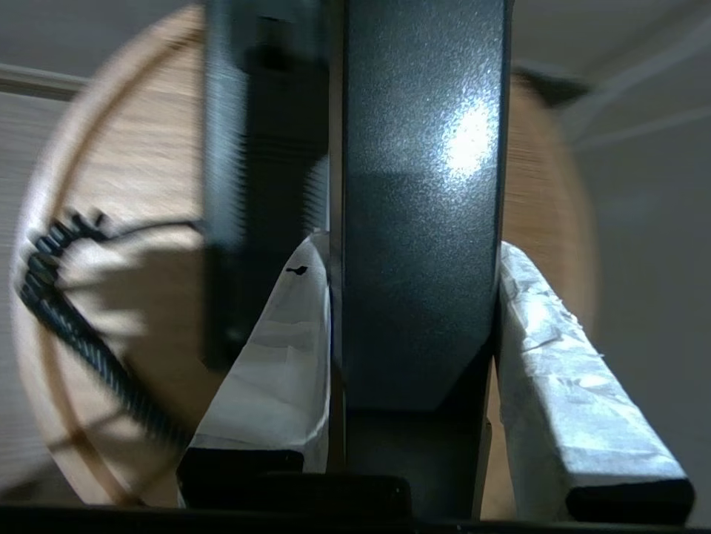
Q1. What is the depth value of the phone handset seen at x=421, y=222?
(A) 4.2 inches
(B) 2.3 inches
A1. A

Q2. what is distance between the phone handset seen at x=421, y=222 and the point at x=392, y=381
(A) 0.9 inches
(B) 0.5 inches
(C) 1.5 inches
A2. C

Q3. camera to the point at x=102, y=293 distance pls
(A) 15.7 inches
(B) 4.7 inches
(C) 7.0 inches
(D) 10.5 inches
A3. D

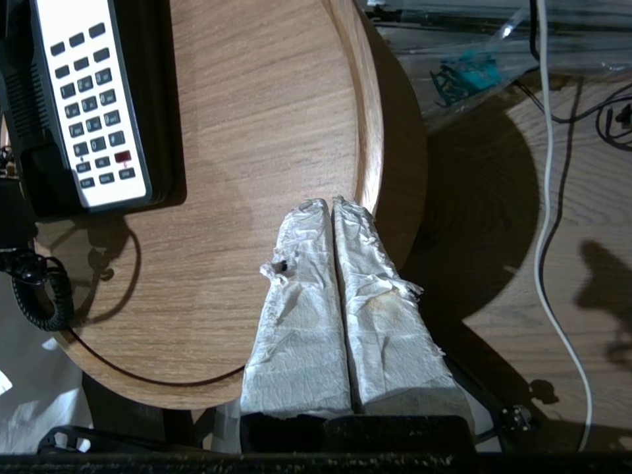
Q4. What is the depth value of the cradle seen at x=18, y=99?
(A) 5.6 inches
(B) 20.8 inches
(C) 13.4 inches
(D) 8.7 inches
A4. C

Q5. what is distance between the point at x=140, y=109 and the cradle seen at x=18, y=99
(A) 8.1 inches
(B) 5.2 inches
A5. B

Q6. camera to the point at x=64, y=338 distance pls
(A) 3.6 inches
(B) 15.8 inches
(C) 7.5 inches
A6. B

